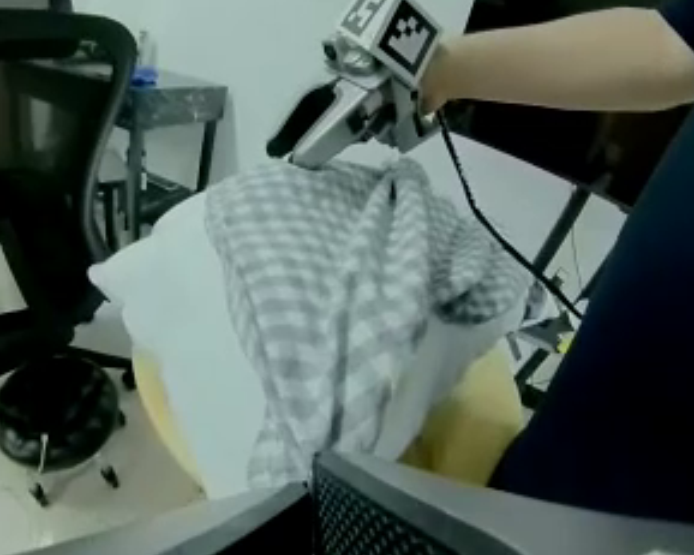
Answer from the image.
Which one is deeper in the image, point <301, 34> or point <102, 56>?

Between point <301, 34> and point <102, 56>, the one that lies farther from the camera is point <301, 34>.

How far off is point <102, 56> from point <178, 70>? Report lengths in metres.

As the crow flies, point <178, 70> to point <102, 56> is 1.26 m.

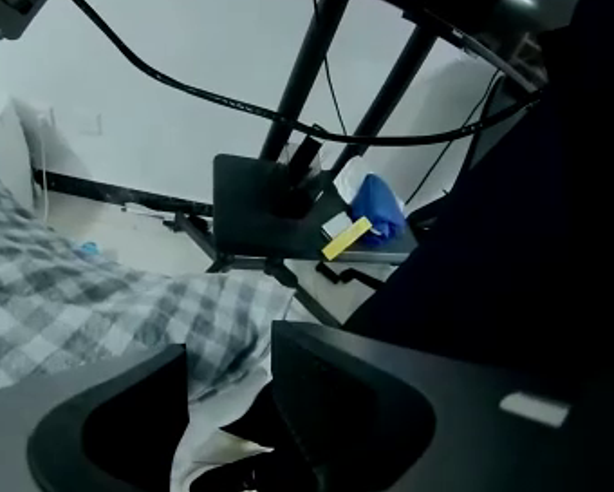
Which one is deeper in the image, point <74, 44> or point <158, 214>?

Between point <74, 44> and point <158, 214>, the one that lies farther from the camera is point <158, 214>.

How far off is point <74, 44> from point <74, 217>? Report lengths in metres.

As the crow flies, point <74, 217> to point <74, 44> is 0.71 m.

